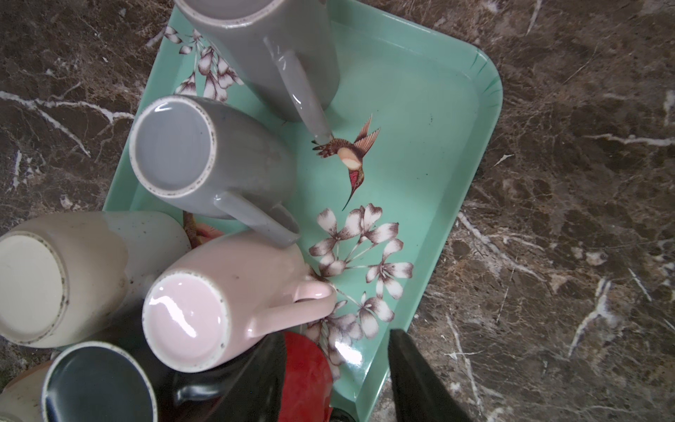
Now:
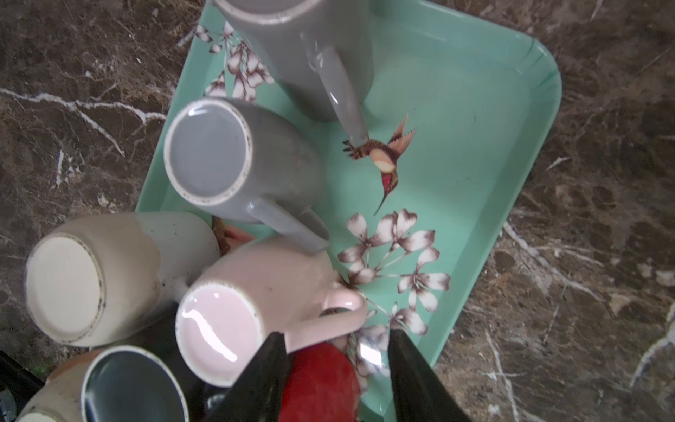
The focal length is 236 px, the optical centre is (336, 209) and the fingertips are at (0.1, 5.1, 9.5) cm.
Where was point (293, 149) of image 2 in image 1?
[262, 147]
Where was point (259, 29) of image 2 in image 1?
[222, 32]
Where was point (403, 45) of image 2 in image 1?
[366, 51]
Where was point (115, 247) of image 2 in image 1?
[80, 244]
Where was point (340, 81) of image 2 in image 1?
[302, 83]
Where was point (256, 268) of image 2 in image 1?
[226, 260]
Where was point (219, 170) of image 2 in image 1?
[185, 164]
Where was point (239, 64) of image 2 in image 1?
[209, 66]
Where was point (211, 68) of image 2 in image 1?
[181, 69]
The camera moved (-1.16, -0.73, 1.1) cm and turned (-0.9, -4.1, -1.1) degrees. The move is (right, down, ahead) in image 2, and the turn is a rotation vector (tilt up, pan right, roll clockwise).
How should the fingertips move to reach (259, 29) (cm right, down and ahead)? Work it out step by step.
Match in image 1: (222, 32)
Lens distortion: small
Without the rotation = (222, 32) rotated by (0.9, 4.1, 1.1) degrees = (244, 30)
Disparity in x = 244 - 259 = -15 px
Pixels from centre = 244 - 336 = -92 px
Depth = (focal length · move right - pixels from centre · move ahead) / disparity = (236 · (-1.16) - (-92) · 1.1) / (-15) = (-273.76 - (-101.2)) / (-15) = -172.56 / (-15) = 11.5 cm
Right of the camera ≈ -3.7 cm
Down from the camera ≈ -8.2 cm
From the fingertips = (right, down, depth) - fingertips = (-3.7, -8.2, 11.5) - (0.1, 5.1, 9.5) = (-3.8, -13.3, 2.0) cm
Would the fingertips close on that exact spot? no
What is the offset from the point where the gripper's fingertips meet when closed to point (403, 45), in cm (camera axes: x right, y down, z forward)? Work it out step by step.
Match in image 1: (366, 51)
Lens distortion: small
Without the rotation = (366, 51) rotated by (0.9, 4.1, 1.1) degrees = (387, 44)
Disparity in x = 387 - 403 = -16 px
Pixels from centre = 387 - 336 = 51 px
Depth = (focal length · move right - pixels from centre · move ahead) / disparity = (236 · (-1.16) - 51 · 1.1) / (-16) = (-273.76 - 56.1) / (-16) = -329.86 / (-16) = 20.6 cm
Right of the camera ≈ 5.8 cm
Down from the camera ≈ -13.4 cm
From the fingertips = (right, down, depth) - fingertips = (5.8, -13.4, 20.6) - (0.1, 5.1, 9.5) = (5.7, -18.5, 11.1) cm
Would the fingertips close on that exact spot? no
